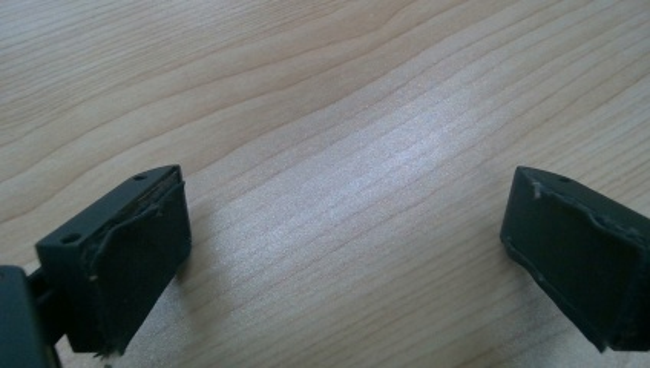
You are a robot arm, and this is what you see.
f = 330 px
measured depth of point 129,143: 14.0 centimetres.
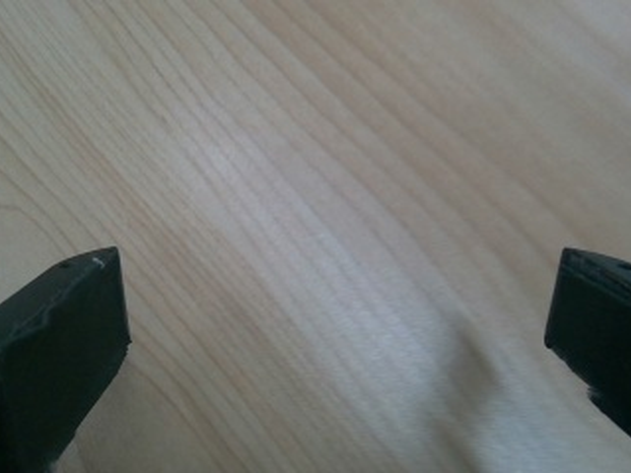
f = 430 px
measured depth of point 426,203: 13.4 centimetres.
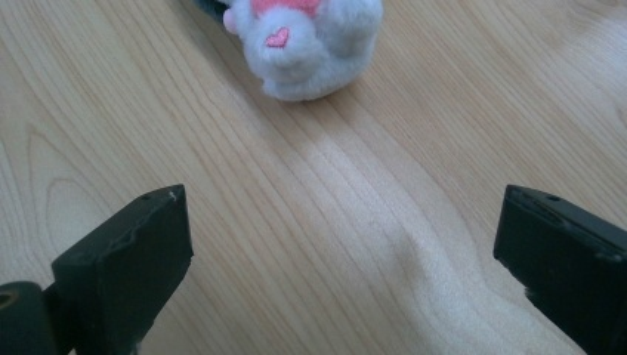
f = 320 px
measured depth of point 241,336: 12.5 centimetres.
